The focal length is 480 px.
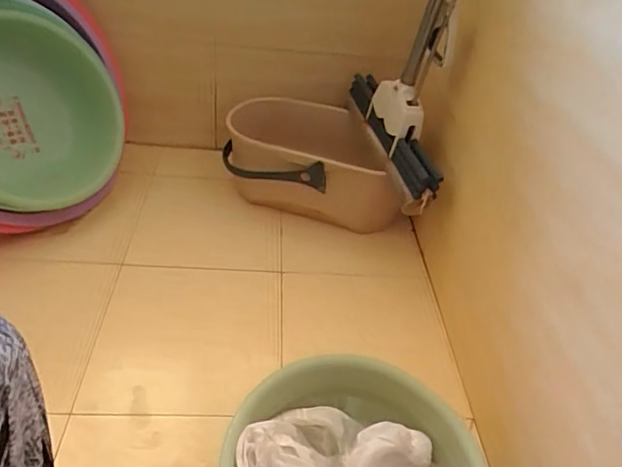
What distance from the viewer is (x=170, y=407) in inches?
28.22

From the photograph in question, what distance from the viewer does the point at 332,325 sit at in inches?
34.63

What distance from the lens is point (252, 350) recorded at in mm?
829

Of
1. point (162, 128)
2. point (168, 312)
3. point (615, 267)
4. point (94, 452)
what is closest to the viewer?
point (615, 267)

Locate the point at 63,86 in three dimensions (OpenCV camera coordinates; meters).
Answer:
(-0.507, -0.301, 0.989)

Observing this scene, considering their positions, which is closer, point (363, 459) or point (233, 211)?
point (363, 459)

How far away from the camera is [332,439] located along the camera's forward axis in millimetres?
629

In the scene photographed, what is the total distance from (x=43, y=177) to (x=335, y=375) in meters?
0.726

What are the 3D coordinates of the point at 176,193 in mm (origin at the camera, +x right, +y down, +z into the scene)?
(-318, -96, 1143)

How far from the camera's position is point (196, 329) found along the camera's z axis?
2.771 feet

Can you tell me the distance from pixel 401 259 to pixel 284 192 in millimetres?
283

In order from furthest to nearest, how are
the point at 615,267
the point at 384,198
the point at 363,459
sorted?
the point at 384,198
the point at 363,459
the point at 615,267

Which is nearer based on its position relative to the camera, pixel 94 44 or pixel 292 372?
pixel 292 372

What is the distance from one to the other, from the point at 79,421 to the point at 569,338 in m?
0.654

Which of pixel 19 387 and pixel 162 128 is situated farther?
pixel 162 128

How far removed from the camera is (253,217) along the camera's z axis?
108.4 cm

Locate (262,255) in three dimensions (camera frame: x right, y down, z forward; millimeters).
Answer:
(-99, 44, 981)

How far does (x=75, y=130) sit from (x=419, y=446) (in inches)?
35.61

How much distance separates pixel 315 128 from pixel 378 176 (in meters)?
0.270

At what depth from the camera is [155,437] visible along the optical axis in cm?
67.2

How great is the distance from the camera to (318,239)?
1.032m

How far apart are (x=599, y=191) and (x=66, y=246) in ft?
2.948

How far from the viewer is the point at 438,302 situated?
0.901 metres
